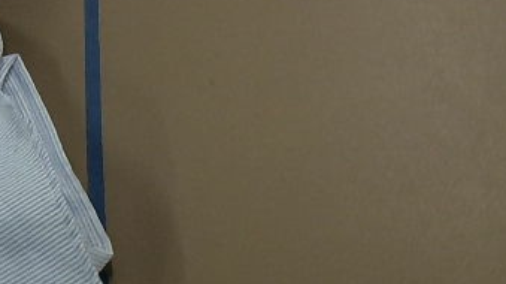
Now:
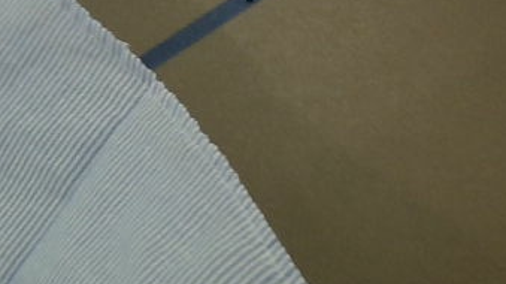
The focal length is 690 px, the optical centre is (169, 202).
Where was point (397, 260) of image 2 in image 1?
out of view
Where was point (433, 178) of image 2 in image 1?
out of view
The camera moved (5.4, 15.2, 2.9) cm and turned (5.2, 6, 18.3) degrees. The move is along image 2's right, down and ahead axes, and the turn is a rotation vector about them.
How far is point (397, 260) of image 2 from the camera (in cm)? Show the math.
Same point in image 1: out of view, so can't triangulate
Estimated depth ≈ 22.0 cm
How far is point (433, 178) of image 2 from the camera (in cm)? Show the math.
Same point in image 1: out of view, so can't triangulate
Estimated depth ≈ 22.5 cm
